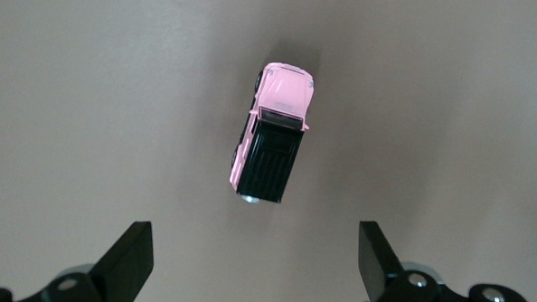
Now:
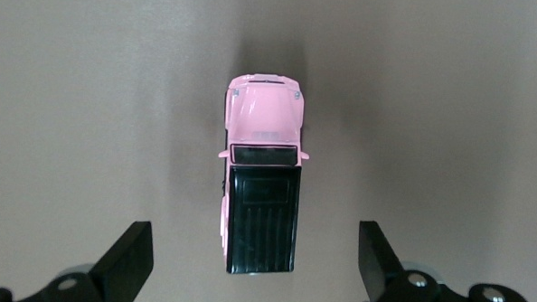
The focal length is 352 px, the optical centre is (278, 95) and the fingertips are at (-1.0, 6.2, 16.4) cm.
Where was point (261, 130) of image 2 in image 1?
[282, 102]
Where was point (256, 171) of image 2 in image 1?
[273, 127]
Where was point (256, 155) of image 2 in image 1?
[274, 117]
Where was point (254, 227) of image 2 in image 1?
[263, 165]
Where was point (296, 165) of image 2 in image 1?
[301, 130]
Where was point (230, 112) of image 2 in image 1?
[264, 85]
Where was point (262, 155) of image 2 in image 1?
[278, 118]
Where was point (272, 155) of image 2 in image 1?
[285, 120]
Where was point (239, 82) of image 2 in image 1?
[273, 66]
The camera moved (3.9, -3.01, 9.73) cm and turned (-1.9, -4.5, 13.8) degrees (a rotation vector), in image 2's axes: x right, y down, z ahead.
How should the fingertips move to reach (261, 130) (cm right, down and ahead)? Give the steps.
Same point in image 1: (282, 102)
Lens distortion: small
Corrected for the turn = (282, 102) rotated by (1.9, 4.5, -13.8) degrees = (310, 86)
Shift in x = 310 - 261 = 49 px
Pixels from centre = 310 - 278 = 32 px
Depth = (focal length * move right - pixels from centre * move ahead) / shift = (352 * 3.9 - 32 * 9.73) / 49 = (1372.8 - 311.36) / 49 = 1061.44 / 49 = 21.7 cm
Right of the camera = (x - centre x) * depth / focal length = (261 - 278) * 21.7 / 352 = -1.0 cm
Down from the camera = (y - centre y) * depth / focal length = (130 - 95) * 21.7 / 352 = 2.2 cm
Offset = (right, down, depth) - fingertips = (-1.0, 2.2, 21.7) - (-1.0, 6.2, 16.4) = (0.0, -4.0, 5.3) cm
If I closed now, would that point be between the fingertips? no
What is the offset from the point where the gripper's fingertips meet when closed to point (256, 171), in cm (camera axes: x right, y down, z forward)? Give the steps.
Same point in image 1: (273, 127)
Lens distortion: small
Corrected for the turn = (273, 127) rotated by (1.9, 4.5, -13.8) degrees = (307, 112)
Shift in y = 112 - 171 = -59 px
Pixels from centre = 112 - 95 = 17 px
Depth = (focal length * move down - pixels from centre * move ahead) / shift = (352 * (-3.01) - 17 * 9.73) / (-59) = (-1059.52 - 165.41) / (-59) = -1224.93 / (-59) = 20.8 cm
Right of the camera = (x - centre x) * depth / focal length = (256 - 278) * 20.8 / 352 = -1.3 cm
Down from the camera = (y - centre y) * depth / focal length = (171 - 95) * 20.8 / 352 = 4.5 cm
Offset = (right, down, depth) - fingertips = (-1.3, 4.5, 20.8) - (-1.0, 6.2, 16.4) = (-0.3, -1.7, 4.4) cm
If I closed now, would that point be between the fingertips? no
